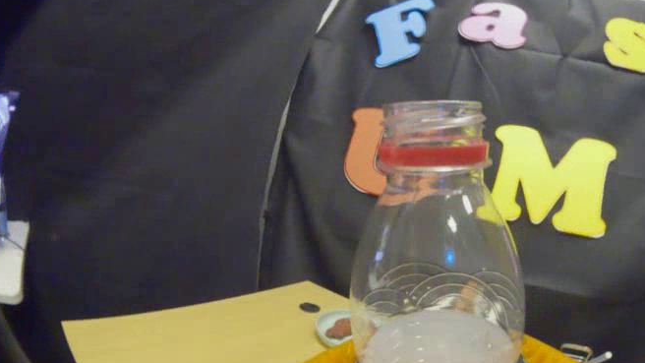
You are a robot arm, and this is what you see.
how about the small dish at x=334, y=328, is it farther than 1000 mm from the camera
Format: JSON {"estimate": false}
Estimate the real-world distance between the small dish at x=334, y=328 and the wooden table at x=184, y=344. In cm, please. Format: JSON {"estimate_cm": 36.0}
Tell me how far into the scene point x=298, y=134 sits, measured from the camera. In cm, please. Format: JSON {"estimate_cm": 124.2}
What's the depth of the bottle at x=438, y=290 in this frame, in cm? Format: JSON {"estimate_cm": 8.2}
